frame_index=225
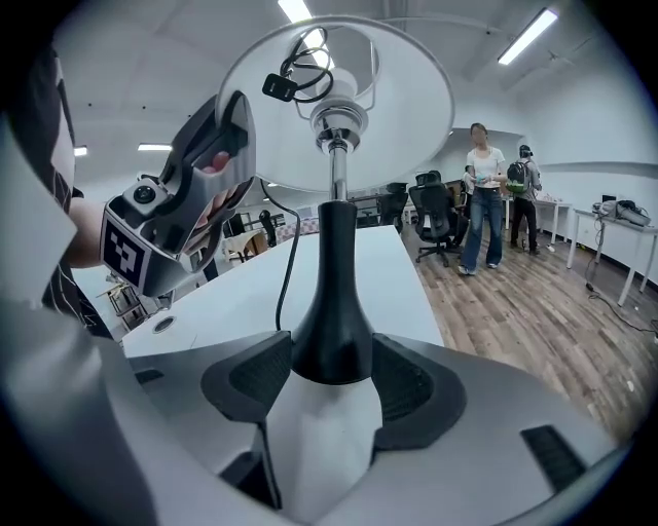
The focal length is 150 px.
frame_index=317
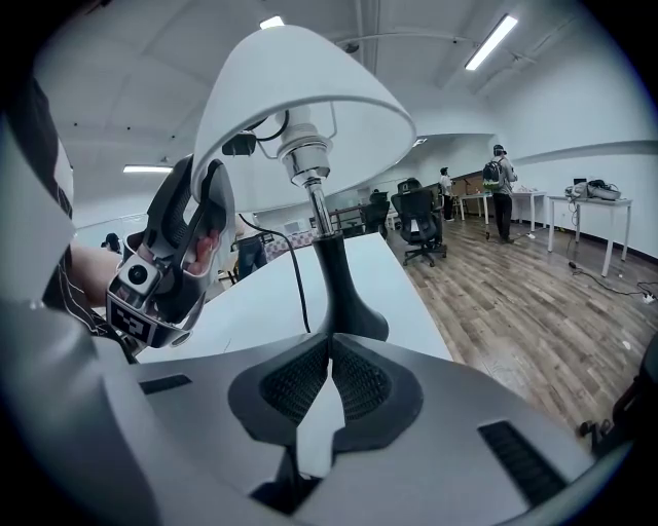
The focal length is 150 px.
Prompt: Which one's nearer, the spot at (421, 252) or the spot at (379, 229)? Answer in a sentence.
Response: Pretty sure it's the spot at (421, 252).

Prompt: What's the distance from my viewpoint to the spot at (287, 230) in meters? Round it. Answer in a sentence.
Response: Its depth is about 2.7 m.

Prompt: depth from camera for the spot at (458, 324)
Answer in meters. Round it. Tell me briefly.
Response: Looks like 0.9 m.

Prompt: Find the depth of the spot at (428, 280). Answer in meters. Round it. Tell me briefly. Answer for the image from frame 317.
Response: Around 1.5 m.

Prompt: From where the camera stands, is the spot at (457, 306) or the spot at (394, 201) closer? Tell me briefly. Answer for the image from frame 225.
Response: Going with the spot at (457, 306).

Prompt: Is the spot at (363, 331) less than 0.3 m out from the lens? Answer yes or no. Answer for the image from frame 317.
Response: yes

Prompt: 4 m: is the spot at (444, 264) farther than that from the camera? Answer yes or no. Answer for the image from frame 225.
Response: no

